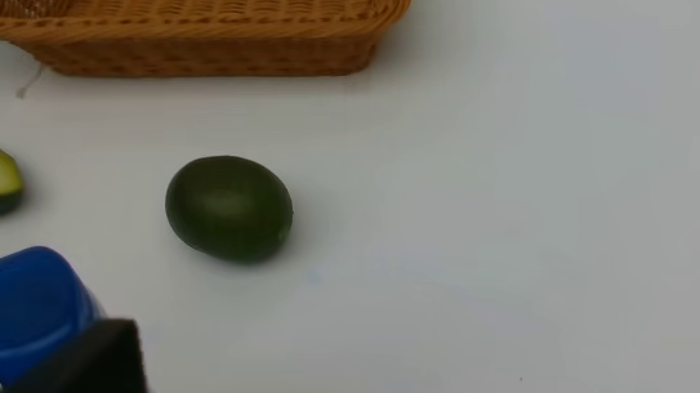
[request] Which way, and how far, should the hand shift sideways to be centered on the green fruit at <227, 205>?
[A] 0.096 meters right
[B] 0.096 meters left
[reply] [B] 0.096 meters left
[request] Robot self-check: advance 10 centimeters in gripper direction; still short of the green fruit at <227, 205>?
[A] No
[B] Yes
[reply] [B] Yes
